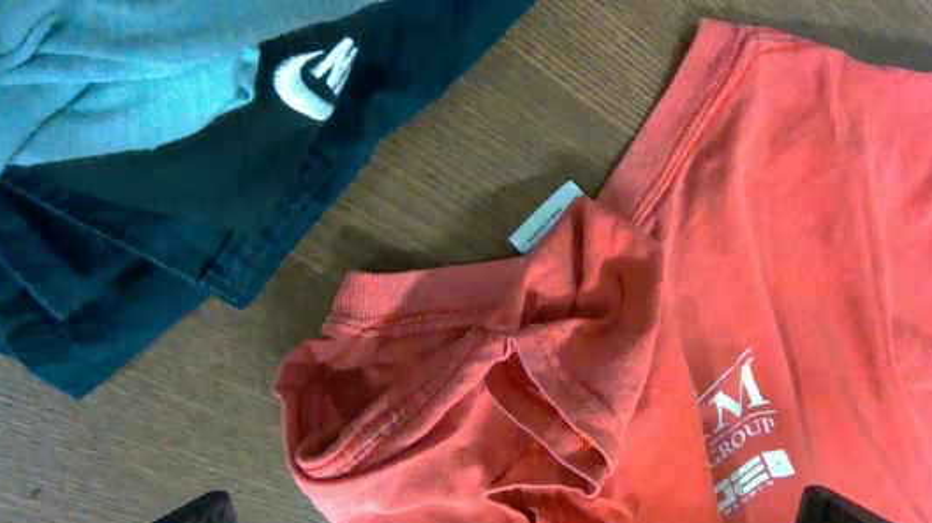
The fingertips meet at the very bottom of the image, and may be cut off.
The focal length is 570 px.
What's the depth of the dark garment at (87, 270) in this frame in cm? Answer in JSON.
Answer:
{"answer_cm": 15.5}
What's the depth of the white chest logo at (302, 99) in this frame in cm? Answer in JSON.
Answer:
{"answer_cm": 14.7}
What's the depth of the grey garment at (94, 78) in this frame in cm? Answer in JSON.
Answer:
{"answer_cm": 11.4}
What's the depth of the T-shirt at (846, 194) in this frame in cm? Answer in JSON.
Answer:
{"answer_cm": 24.5}
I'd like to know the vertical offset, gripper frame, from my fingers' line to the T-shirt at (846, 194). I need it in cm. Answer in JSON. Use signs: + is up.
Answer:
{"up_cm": 1.2}
